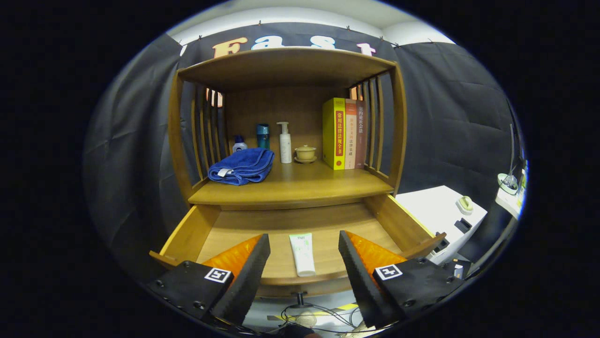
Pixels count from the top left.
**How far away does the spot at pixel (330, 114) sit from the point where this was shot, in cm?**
51.8 cm.

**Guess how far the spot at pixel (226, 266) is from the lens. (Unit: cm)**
7.6 cm.

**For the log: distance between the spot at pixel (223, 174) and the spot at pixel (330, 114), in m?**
0.429 m.

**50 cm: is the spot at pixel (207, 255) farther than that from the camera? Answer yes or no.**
No.

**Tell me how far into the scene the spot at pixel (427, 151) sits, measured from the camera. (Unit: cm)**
103.1 cm.

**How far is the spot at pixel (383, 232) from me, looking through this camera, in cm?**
36.4 cm.

